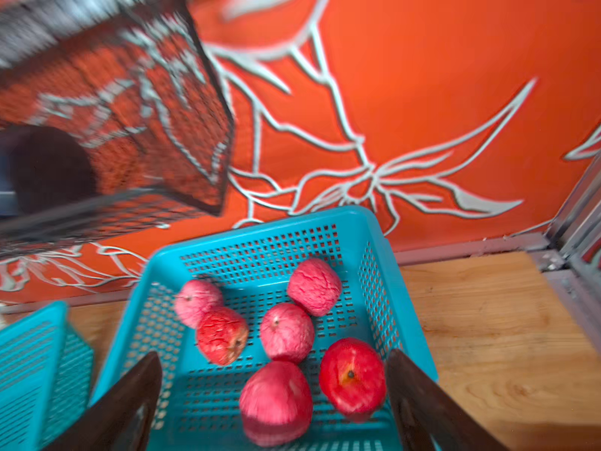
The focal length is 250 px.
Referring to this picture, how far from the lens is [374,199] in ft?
1.177

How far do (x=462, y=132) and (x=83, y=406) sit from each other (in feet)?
2.040

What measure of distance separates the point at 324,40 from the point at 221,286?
36.7cm

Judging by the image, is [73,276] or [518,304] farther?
[73,276]

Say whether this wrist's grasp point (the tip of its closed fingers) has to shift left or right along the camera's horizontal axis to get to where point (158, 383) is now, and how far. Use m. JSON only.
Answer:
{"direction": "left", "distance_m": 0.044}

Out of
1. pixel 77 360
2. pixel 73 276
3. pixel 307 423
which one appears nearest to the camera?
pixel 307 423

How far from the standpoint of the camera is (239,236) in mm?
372

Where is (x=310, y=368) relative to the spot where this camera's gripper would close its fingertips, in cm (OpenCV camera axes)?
(2.0, 12.6, 24.1)

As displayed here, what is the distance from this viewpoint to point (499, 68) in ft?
0.825

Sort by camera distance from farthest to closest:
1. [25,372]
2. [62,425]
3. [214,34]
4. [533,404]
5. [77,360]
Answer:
[25,372] → [77,360] → [62,425] → [533,404] → [214,34]

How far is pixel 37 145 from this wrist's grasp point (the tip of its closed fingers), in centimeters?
20.6

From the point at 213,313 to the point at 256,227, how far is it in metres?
0.129

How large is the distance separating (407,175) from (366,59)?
147mm

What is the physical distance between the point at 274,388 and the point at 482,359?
0.790ft

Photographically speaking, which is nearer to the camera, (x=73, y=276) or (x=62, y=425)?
(x=62, y=425)

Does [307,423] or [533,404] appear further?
[533,404]

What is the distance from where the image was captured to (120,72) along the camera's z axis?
22.6cm

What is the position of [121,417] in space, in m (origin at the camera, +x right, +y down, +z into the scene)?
(-0.051, 0.051, 0.067)

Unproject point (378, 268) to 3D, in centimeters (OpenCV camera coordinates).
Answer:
(8.8, 4.6, 30.6)

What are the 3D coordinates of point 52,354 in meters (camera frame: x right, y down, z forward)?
(-0.343, 0.167, 0.316)

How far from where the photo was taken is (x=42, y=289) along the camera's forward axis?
1.701 ft

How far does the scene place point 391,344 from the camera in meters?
0.285

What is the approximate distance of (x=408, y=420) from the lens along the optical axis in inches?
3.45

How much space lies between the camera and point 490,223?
0.398m

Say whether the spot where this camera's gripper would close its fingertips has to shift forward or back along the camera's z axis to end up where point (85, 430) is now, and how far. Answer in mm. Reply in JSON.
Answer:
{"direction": "back", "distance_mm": 38}

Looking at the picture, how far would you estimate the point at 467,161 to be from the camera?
32.3 centimetres

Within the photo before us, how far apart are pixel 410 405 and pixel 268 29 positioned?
0.256m
